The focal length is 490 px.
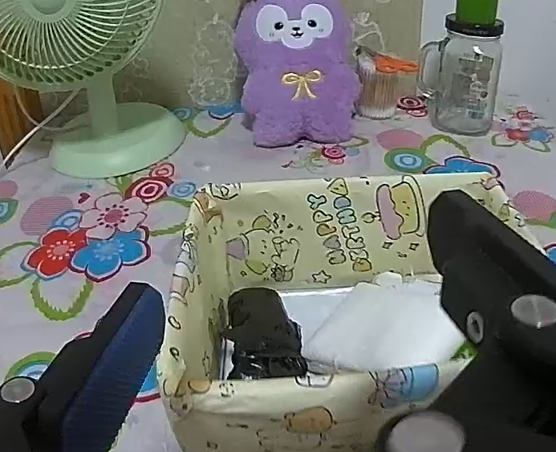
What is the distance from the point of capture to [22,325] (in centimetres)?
34.2

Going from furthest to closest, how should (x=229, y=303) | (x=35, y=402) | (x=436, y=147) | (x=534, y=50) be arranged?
(x=534, y=50), (x=436, y=147), (x=229, y=303), (x=35, y=402)

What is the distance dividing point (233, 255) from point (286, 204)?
53 millimetres

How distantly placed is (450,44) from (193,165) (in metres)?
0.326

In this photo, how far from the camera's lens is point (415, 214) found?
1.030 ft

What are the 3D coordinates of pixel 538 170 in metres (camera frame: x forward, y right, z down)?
(0.487, 0.285, -0.055)

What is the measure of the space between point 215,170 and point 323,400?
36.7 cm

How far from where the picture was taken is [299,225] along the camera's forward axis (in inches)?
12.51

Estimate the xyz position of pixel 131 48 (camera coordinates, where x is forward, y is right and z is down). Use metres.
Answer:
(0.443, -0.146, -0.166)

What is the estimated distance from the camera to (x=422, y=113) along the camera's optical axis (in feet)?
2.030

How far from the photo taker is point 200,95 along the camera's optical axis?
666 millimetres

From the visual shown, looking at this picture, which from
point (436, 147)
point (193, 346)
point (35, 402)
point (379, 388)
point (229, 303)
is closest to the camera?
point (35, 402)

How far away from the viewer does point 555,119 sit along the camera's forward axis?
714 millimetres

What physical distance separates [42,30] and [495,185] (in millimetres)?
393

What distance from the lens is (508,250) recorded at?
0.251 ft

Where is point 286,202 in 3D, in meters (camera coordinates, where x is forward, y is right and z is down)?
(0.310, 0.005, -0.014)

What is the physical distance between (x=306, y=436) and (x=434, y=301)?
0.110 metres

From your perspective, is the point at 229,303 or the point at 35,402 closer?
the point at 35,402

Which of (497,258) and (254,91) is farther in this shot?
(254,91)

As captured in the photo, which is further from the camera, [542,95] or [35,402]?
[542,95]

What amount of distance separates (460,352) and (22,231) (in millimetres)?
402

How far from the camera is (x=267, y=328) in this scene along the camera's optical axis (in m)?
0.290

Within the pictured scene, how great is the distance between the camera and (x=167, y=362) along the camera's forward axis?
0.200 meters
